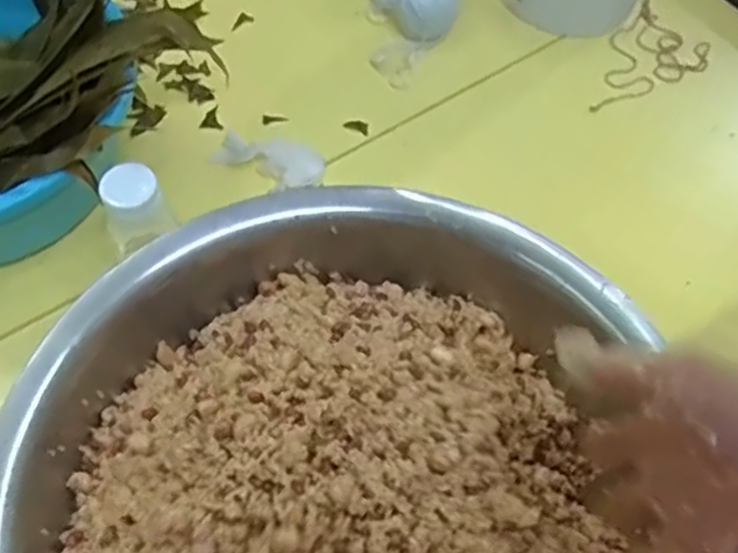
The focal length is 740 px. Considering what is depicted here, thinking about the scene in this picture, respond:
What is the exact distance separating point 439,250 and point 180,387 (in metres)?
0.204

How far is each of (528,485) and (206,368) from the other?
0.730 feet

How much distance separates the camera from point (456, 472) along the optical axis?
1.303ft

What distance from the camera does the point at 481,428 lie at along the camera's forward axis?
1.418 ft

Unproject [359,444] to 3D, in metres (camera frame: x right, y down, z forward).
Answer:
(-0.005, 0.087, 0.381)

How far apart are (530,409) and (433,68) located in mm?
388

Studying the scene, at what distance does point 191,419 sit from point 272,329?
7.5 cm

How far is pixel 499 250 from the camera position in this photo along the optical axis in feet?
1.676

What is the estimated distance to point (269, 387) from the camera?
0.422 metres

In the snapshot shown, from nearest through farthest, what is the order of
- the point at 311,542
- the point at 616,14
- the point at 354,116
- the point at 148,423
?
the point at 311,542
the point at 148,423
the point at 354,116
the point at 616,14

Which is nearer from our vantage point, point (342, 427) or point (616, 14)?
point (342, 427)

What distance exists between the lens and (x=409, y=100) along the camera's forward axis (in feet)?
2.396

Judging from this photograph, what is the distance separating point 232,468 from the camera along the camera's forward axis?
0.380m

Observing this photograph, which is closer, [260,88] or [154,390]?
[154,390]

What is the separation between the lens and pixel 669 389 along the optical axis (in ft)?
1.059

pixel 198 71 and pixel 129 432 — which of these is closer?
pixel 129 432

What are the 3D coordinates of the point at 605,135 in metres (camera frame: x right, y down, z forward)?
(0.236, -0.140, 0.766)

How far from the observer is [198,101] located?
722mm

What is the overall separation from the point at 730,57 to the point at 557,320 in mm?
424

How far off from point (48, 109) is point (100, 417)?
0.251m

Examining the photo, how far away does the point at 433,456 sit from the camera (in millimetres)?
391

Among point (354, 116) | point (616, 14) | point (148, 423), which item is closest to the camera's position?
point (148, 423)

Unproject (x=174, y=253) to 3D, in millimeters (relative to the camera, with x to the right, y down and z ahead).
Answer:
(-130, -15, 493)
